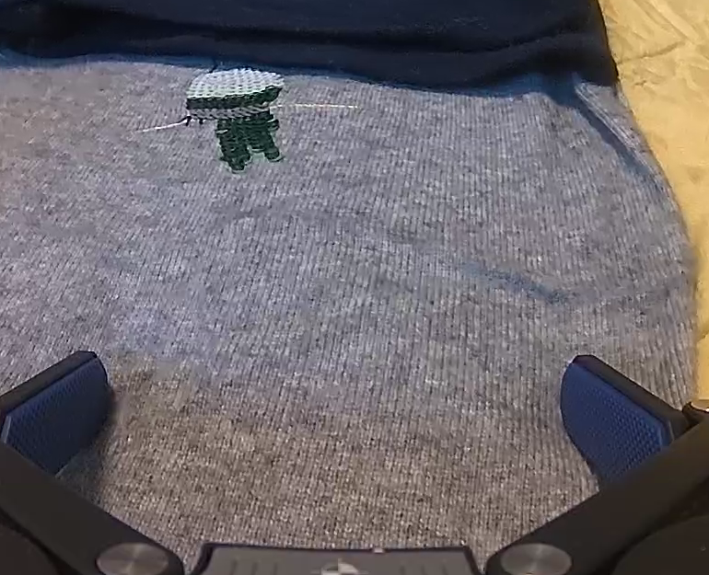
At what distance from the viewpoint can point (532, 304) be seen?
164 mm

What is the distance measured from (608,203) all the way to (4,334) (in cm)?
16.9

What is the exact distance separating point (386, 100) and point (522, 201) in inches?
2.66

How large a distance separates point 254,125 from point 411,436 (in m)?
0.123

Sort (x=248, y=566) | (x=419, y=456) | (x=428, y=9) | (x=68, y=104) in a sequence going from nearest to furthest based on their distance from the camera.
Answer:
(x=248, y=566), (x=419, y=456), (x=68, y=104), (x=428, y=9)

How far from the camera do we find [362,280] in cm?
16.9

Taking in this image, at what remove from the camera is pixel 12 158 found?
7.93 inches

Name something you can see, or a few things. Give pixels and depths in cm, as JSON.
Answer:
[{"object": "navy sleeves", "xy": [254, 0], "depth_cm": 25.9}]

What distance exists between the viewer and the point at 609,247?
179 mm

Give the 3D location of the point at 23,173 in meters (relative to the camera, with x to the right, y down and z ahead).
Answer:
(-0.104, -0.034, 0.196)

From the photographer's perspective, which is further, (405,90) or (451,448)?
(405,90)

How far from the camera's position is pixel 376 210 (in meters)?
0.188

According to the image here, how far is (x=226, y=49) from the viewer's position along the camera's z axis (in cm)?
24.7

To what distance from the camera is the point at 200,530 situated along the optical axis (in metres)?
0.122

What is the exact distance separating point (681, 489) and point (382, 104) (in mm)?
182

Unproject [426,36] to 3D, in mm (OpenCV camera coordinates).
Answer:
(28, -96, 249)

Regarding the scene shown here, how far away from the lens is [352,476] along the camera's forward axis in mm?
132

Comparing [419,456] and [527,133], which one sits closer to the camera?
[419,456]
